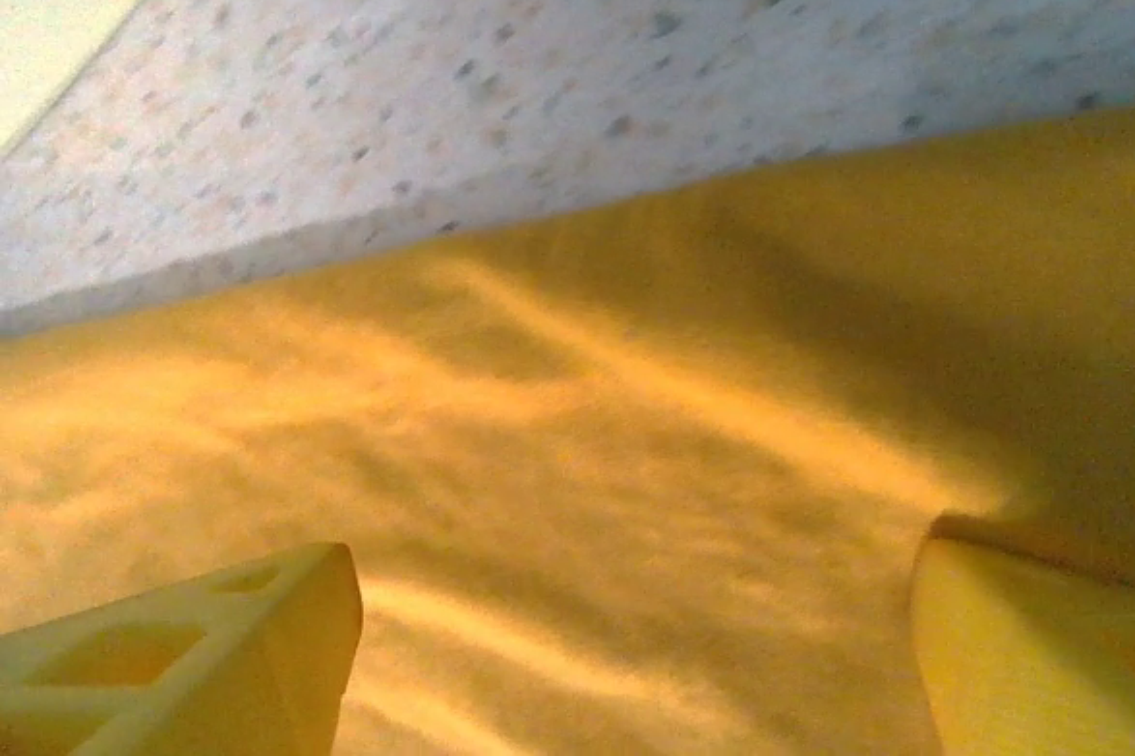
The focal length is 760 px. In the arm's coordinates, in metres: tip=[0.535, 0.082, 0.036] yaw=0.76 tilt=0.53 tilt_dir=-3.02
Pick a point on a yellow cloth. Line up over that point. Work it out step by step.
Yellow cloth: at (639, 451)
Going straight down, the gripper lands at: (685, 522)
Error right in the image ≈ -0.007 m
Error up in the image ≈ 0.010 m
Image right, in the arm's axes = (cos(yaw), sin(yaw)) = (cos(0.76), sin(0.76)) = (0.725, 0.689)
Image up, in the arm's axes = (-sin(yaw), cos(yaw)) = (-0.689, 0.725)
Move = error right * image right + error up * image up = -0.007 * (0.725, 0.689) + 0.010 * (-0.689, 0.725) = (-0.012, 0.002) m
Target = tip + move = (0.535, 0.082) + (-0.012, 0.002) = (0.523, 0.084) m
Length of the move = sqrt((-0.012)^2 + 0.002^2) = 0.012 m
Lined up to begin with (within 0.02 m)? 0.012 < 0.02, so yes
